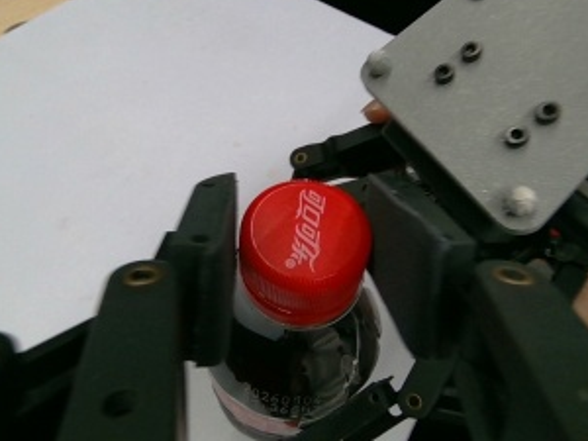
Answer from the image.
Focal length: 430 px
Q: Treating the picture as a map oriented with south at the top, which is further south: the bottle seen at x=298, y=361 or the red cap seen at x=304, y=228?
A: the red cap
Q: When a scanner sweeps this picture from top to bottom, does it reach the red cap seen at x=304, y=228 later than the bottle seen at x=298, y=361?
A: no
